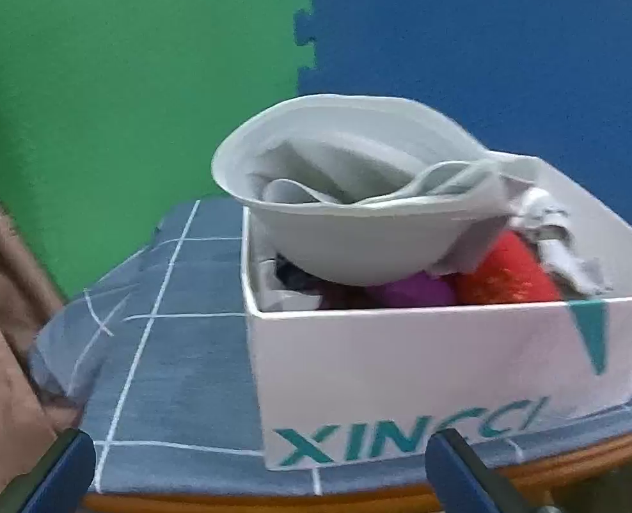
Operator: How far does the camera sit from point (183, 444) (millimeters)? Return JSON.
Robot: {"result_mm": 203}
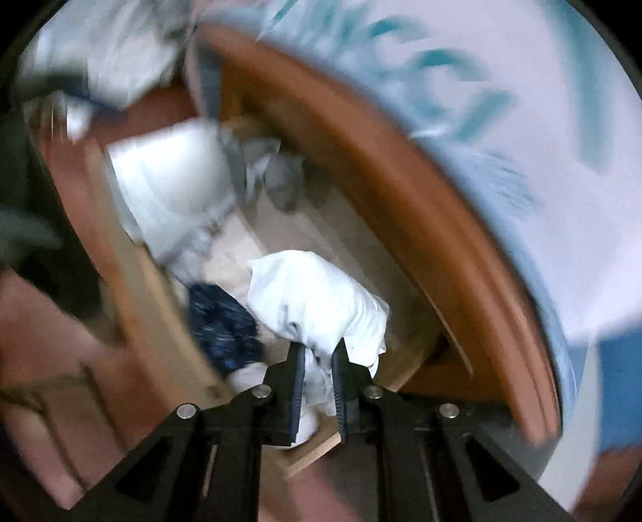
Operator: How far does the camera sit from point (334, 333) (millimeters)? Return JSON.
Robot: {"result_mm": 118}
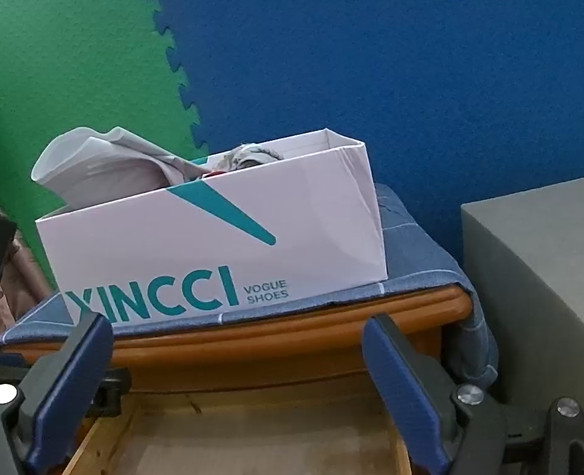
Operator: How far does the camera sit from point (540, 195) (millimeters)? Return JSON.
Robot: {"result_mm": 468}
